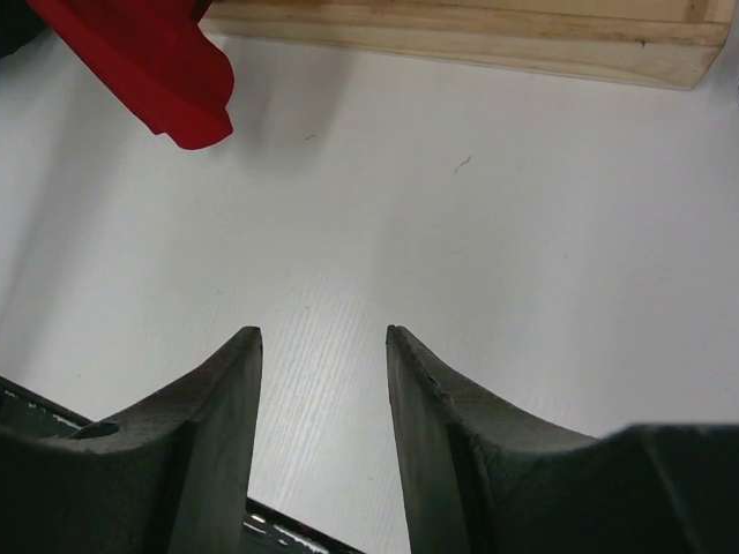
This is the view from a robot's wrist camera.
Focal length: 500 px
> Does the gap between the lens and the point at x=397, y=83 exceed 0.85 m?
Nope.
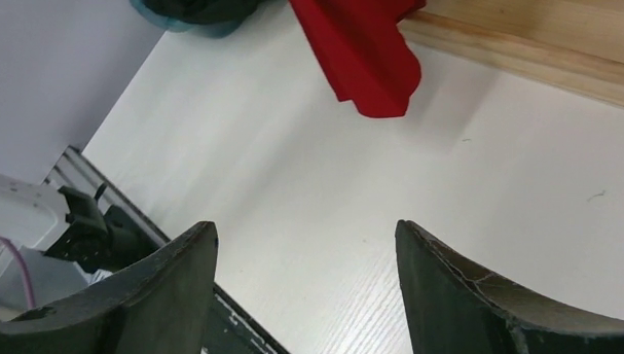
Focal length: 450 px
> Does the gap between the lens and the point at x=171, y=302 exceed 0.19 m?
Nope.
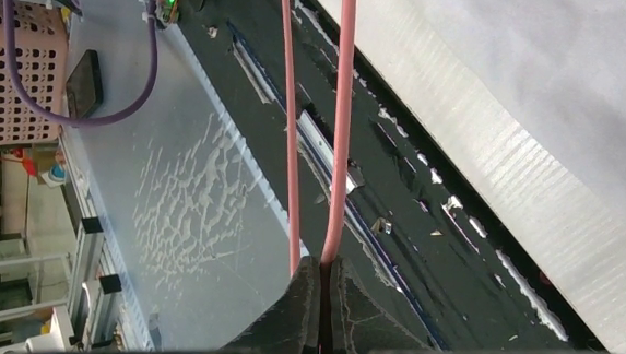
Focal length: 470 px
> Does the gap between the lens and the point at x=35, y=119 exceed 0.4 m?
Yep.
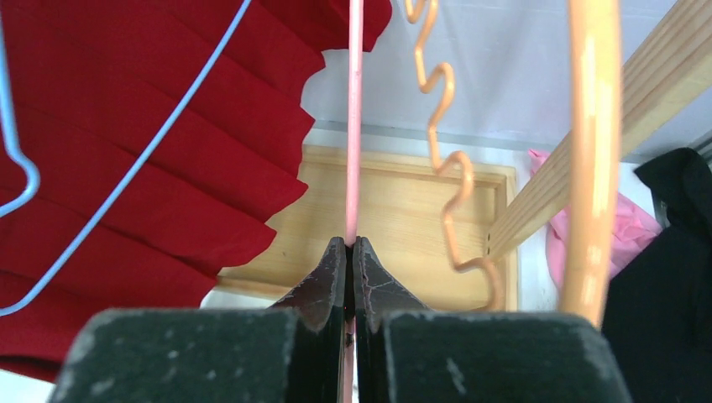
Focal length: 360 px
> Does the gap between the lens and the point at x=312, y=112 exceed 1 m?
Nope.
